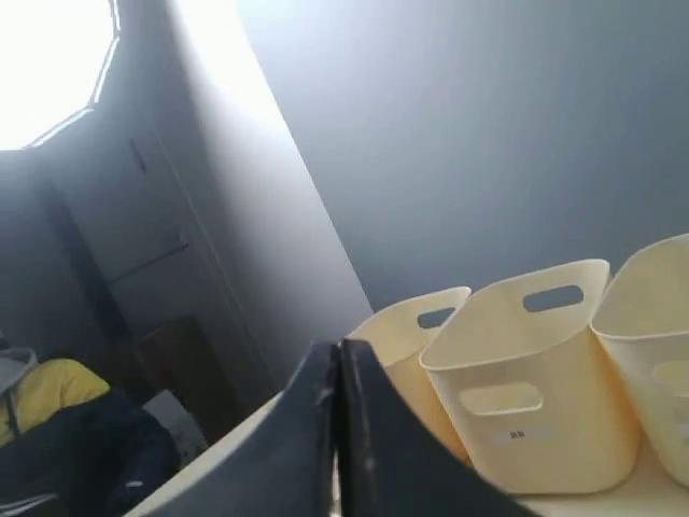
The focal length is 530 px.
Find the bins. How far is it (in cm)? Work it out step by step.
Location: (517, 366)
Endpoints: (442, 403), (613, 371)
Size in the image = √((613 − 442)² + (403 − 371)²) = 174 px
Physical size ≈ 16.2 cm
Depth = focal length × physical size ÷ size in the image = 530 × 16.2 ÷ 174 = 49.3 cm
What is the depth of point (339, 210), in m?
1.37
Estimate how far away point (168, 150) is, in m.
2.02
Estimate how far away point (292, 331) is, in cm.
189.6
